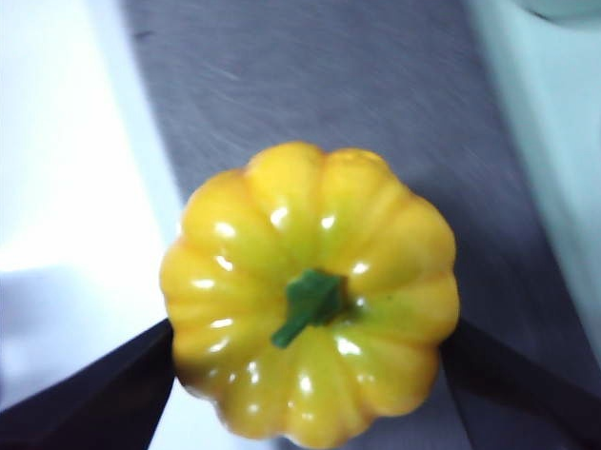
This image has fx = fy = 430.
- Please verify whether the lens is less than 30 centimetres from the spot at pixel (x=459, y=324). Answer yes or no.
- Yes.
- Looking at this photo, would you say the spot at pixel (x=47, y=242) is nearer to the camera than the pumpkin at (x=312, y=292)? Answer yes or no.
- No.
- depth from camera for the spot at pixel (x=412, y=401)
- Around 9.9 centimetres.
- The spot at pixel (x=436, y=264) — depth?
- Around 9.9 centimetres.
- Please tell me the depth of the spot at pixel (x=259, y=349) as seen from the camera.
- Around 9.7 centimetres.
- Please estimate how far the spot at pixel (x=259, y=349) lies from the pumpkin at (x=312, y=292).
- Around 1.8 centimetres.
